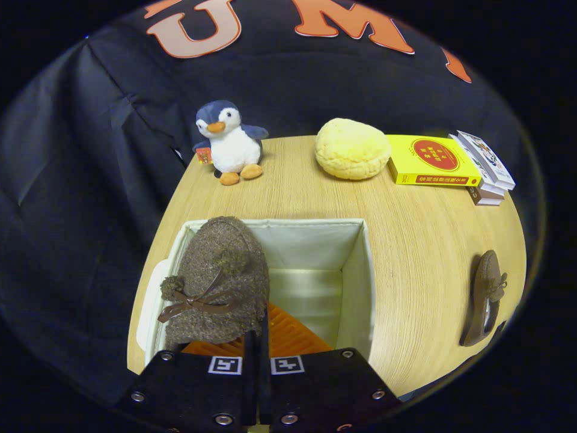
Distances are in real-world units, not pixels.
Judging from the image, how far is pixel (288, 105) from pixel (250, 252)? Use a full sentence.
The distance from pixel (288, 105) to pixel (250, 252) is 609 mm.
Would you say pixel (132, 211) is behind pixel (415, 254), depth-wise, from the camera's view? True or false?
True
Could you work out the distance between pixel (121, 278) and pixel (418, 231)? Use a full sentence.
Taking depth into account, pixel (121, 278) and pixel (418, 231) are 937 mm apart.
is the camera less than 660 mm away from pixel (418, 231)
True or false?
True
